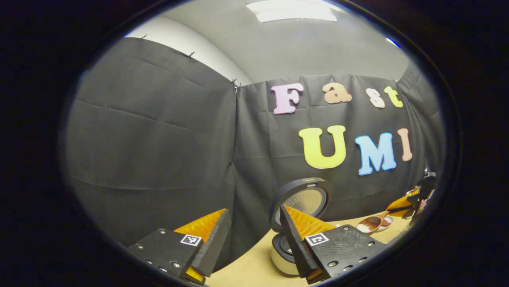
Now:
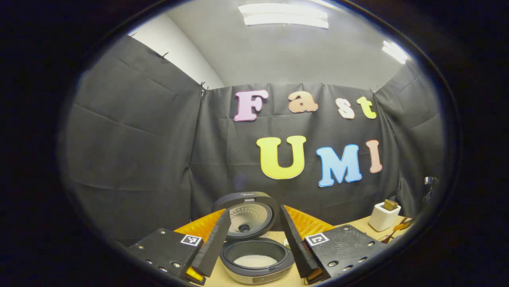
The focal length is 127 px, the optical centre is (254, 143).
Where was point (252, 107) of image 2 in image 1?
[289, 99]
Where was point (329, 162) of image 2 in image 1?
[367, 150]
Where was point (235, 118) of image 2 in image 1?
[275, 112]
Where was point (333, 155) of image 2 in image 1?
[370, 143]
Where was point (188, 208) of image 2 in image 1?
[231, 204]
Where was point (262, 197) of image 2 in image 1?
[322, 182]
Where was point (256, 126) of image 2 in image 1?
[296, 118]
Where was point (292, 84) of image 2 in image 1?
[323, 76]
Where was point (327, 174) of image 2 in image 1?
[366, 163]
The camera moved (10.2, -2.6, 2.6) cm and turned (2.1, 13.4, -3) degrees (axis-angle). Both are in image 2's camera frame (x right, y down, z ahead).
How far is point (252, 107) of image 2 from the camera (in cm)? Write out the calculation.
Same point in image 1: (289, 99)
Lens distortion: too large to triangulate
Estimated depth ≈ 105.0 cm
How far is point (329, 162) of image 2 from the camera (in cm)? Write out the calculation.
Same point in image 1: (367, 150)
Lens distortion: too large to triangulate
Estimated depth ≈ 75.0 cm
